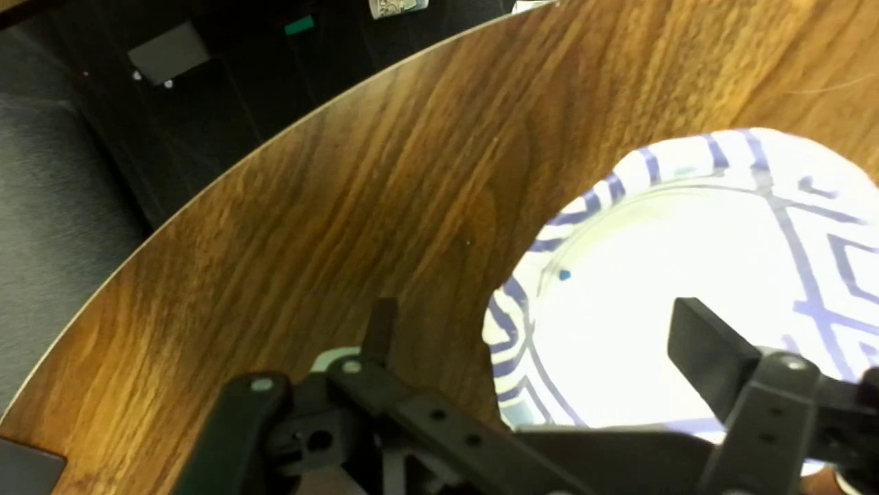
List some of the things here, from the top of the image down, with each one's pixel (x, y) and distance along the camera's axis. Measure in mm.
1. green plastic piece: [307, 23]; 1001 mm
2. dark gray cushion: [66, 225]; 771 mm
3. white blue patterned plate: [777, 233]; 203 mm

